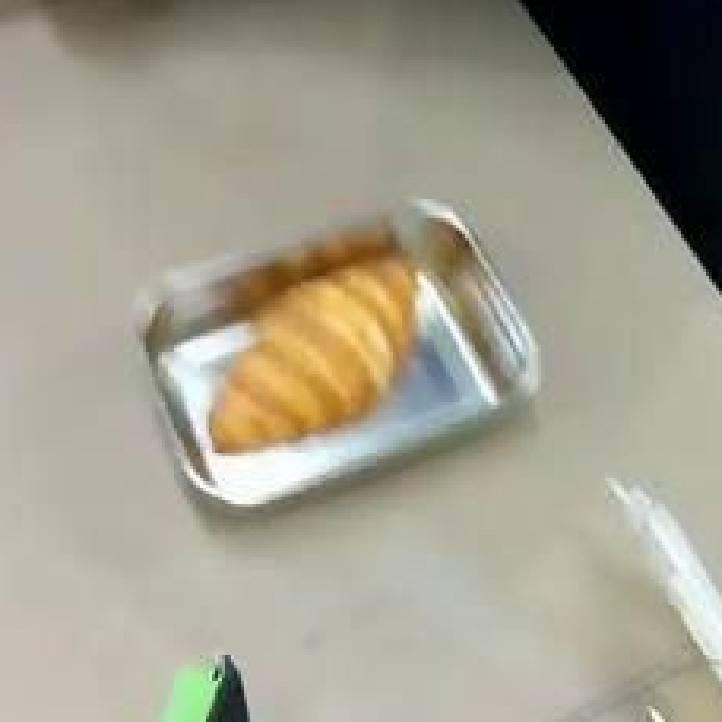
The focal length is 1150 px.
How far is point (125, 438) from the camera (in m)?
0.58
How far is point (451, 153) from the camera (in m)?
0.70
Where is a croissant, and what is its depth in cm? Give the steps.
Position in the image: (311, 353)
Edge pixels: (215, 397), (412, 318)
Apparent size = √((412 - 215)² + (397 - 318)²) = 212 px
True size ≈ 11.1 cm
Distance = focal length × true size / apparent size = 1150 × 11.1 / 212 = 60.2 cm
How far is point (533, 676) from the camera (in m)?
0.55
